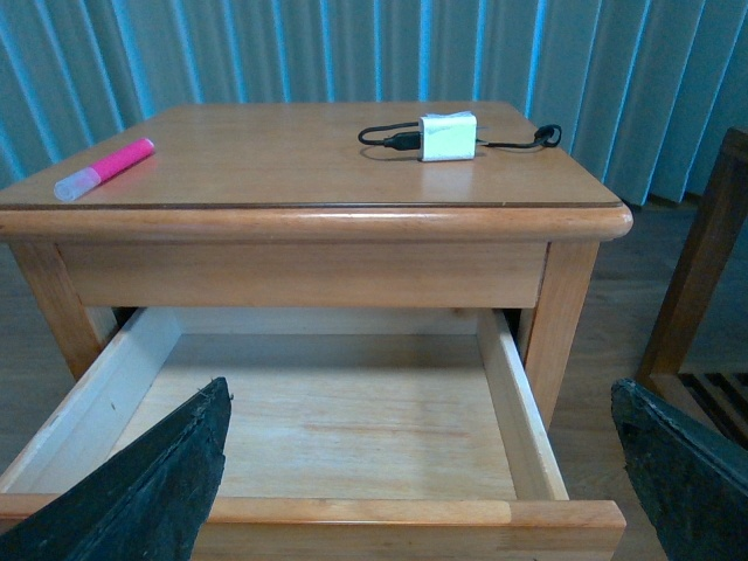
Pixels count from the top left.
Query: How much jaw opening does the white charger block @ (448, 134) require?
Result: 4.5 centimetres
